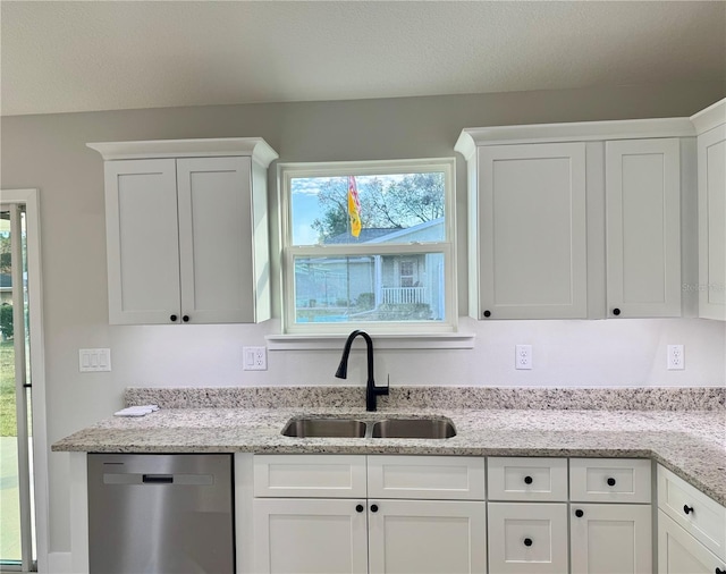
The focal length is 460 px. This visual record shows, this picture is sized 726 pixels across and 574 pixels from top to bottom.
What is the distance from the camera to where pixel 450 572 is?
1.81 m

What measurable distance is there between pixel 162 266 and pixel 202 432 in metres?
0.79

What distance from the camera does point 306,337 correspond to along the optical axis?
7.87 ft

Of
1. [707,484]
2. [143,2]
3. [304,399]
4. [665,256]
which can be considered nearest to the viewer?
[707,484]

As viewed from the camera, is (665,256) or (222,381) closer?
(665,256)

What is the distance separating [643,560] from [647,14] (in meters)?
2.09

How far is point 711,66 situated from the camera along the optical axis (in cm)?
215

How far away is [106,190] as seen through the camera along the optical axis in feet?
7.18

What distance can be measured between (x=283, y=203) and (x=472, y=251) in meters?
1.03

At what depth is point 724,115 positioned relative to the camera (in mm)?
1845

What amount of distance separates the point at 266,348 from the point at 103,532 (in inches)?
40.5

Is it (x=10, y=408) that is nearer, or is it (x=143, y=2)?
(x=143, y=2)

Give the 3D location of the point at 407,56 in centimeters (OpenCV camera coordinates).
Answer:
(20, -102, 204)

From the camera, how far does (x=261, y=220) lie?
2316 mm

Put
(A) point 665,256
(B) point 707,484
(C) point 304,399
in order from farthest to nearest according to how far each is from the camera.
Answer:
(C) point 304,399 → (A) point 665,256 → (B) point 707,484

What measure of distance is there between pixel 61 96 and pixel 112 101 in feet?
0.76

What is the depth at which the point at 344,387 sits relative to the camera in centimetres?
241

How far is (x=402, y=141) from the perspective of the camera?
240 cm

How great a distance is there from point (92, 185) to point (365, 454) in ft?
6.53

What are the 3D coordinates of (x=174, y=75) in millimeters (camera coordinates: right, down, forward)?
(-881, -987, 2164)

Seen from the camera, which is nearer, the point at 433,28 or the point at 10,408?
the point at 433,28

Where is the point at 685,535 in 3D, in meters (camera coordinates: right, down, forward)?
(1.09, 0.84, 1.56)

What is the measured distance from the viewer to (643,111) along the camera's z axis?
2.30 m
